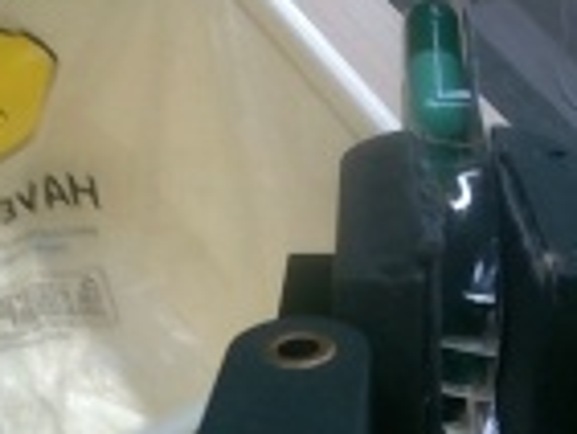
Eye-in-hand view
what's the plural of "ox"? Oxen
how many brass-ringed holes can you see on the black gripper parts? There is one brass-ringed hole.
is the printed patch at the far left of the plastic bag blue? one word Yellow
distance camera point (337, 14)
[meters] 0.523 metres
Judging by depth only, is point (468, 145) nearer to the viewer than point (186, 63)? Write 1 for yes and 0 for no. 1
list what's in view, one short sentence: Black gripper parts, a shiny clear pack with something green in it, and a translucent printed plastic bag by a white rim.
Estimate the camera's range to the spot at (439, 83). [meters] 0.118 metres
